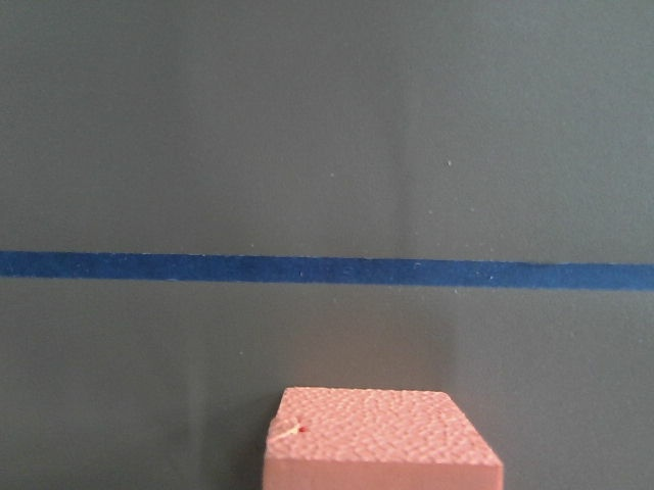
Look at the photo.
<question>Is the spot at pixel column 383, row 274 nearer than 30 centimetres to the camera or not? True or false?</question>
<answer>True.</answer>
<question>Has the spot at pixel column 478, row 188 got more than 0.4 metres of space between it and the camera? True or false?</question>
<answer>False.</answer>
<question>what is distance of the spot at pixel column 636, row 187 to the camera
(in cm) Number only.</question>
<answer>17.5</answer>
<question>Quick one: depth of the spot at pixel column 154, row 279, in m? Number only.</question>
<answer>0.177</answer>
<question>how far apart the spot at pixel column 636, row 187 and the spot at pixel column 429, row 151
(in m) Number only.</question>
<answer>0.078</answer>
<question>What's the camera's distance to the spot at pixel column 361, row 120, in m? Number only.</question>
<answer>0.177</answer>
